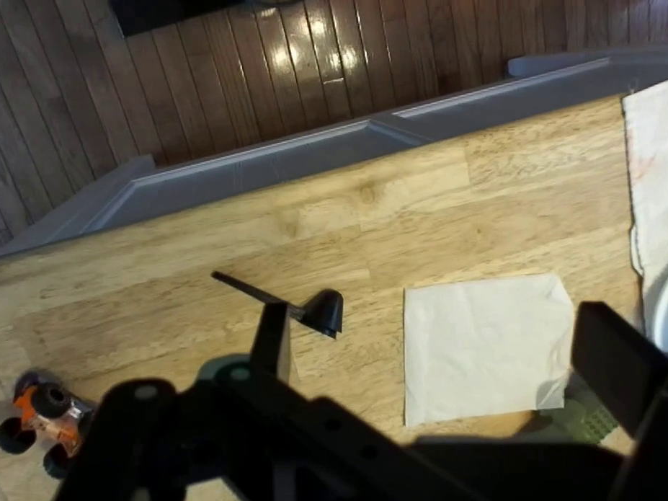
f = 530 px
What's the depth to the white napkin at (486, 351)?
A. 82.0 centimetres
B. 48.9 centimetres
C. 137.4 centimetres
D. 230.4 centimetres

B

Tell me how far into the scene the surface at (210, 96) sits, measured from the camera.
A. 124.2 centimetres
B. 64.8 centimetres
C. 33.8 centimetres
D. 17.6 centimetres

A

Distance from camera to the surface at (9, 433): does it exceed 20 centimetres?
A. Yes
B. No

A

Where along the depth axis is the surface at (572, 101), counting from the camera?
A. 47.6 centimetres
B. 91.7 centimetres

A

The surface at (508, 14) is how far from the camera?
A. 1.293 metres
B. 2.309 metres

A

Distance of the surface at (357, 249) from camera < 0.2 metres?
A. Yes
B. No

B

